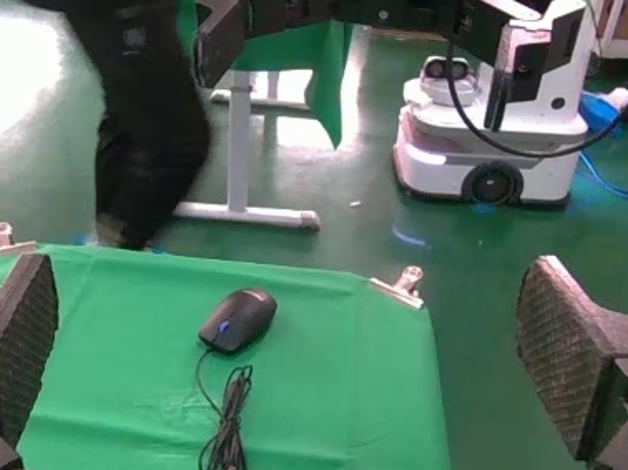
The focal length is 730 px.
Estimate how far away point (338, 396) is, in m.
0.782
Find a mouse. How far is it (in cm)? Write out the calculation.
Pixel: (236, 321)
Endpoints: (216, 351), (264, 291)
Apparent span = √((264 − 216)² + (351 − 291)²) = 77 px
Actual span ≈ 9.4 cm
Depth = focal length × actual span / apparent span = 730 × 9.4 / 77 = 89.1 cm
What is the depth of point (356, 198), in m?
2.567
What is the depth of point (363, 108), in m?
3.225
